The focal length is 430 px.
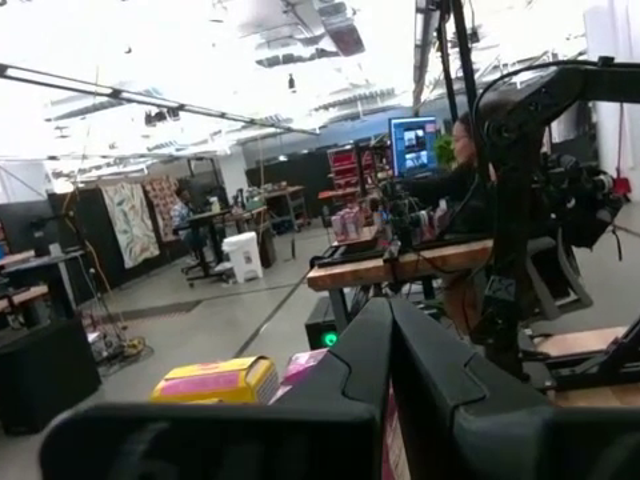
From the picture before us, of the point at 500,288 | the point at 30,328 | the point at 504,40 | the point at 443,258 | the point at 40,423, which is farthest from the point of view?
the point at 504,40

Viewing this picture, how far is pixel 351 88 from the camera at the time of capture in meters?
5.25

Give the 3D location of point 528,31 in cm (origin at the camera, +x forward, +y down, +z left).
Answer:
(458.3, -230.7, -230.5)

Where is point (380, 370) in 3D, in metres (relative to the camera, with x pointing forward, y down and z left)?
(0.067, 0.020, -0.010)

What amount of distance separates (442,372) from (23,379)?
3.51 metres

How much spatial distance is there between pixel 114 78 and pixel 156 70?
0.44 m

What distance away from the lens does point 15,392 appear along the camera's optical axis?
2889 mm

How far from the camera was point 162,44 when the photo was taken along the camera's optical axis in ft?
14.99

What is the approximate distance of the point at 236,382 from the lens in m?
0.27

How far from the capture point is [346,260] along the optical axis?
179.5cm

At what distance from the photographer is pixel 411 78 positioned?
510.9 cm

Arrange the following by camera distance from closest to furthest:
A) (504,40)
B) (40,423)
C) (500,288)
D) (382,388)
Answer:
(382,388), (500,288), (40,423), (504,40)

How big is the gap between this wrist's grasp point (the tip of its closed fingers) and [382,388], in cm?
4.8

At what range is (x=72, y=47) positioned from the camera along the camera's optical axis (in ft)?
13.71

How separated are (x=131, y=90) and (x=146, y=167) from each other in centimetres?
98.2

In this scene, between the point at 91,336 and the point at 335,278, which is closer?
the point at 335,278

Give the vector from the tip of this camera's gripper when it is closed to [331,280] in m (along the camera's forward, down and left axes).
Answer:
(1.595, 0.140, -0.029)

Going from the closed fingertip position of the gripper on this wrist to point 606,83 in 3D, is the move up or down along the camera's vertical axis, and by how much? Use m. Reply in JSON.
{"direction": "up", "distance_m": 0.198}

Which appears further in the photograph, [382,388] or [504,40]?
[504,40]

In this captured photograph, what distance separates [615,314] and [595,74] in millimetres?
2496

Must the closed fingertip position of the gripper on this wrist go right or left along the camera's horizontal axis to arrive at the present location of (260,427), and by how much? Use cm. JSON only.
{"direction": "left", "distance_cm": 2.3}

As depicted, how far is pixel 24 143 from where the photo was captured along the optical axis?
4882 mm

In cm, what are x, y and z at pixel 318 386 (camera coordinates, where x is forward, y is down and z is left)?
(6.2, 2.1, 0.0)

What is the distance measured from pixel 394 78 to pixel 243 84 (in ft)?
6.05

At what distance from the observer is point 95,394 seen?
3.18 m

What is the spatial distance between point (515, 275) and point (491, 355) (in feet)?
0.42

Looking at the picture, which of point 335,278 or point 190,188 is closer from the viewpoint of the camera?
point 335,278
